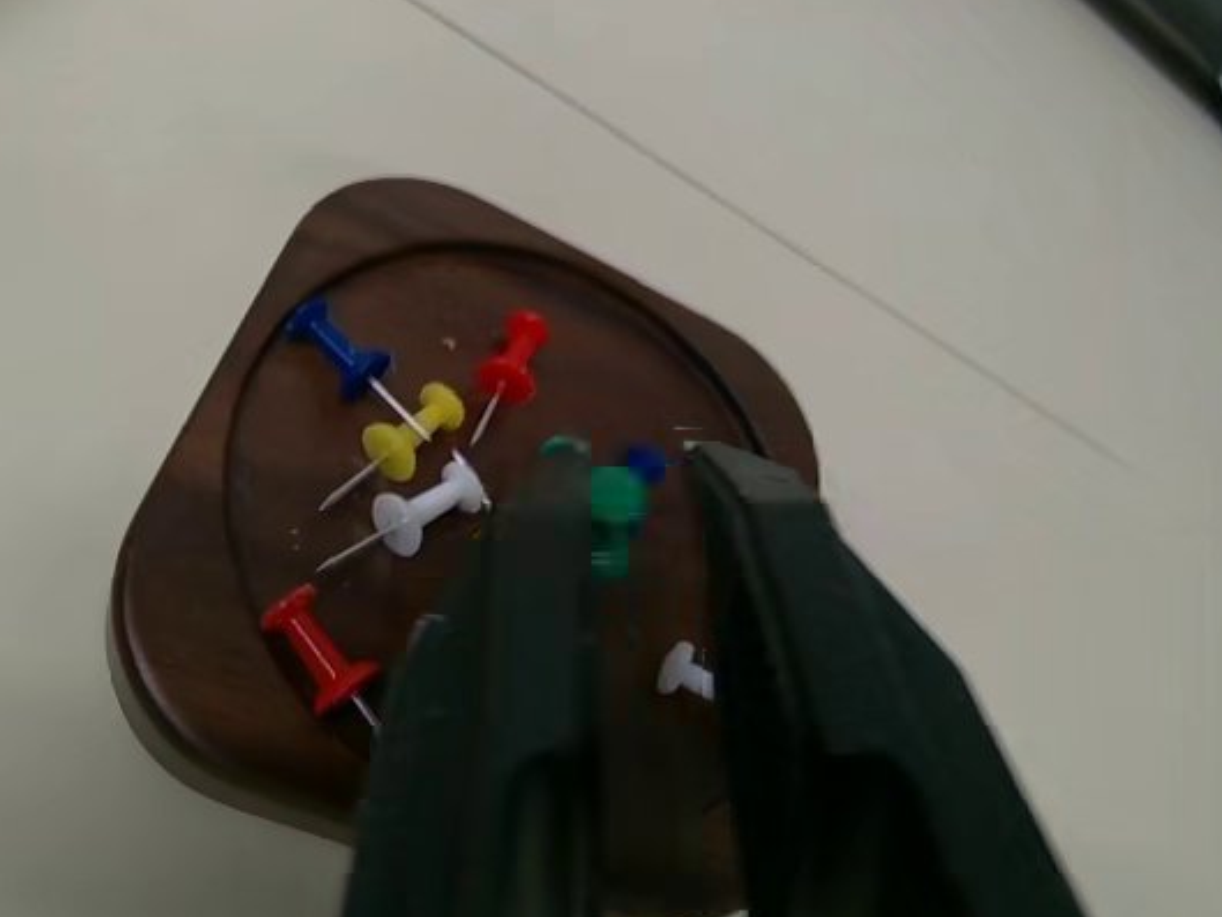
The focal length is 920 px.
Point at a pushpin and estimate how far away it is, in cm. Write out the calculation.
Location: (504, 379)
Opposite edges: (476, 372), (535, 385)
Size in the image = √((535 − 476)² + (385 − 372)²) = 60 px
Physical size ≈ 1.0 cm
Depth = focal length × physical size ÷ size in the image = 920 × 1.0 ÷ 60 = 15.3 cm
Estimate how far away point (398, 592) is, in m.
0.134
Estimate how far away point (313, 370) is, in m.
0.144
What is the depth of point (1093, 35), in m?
0.445
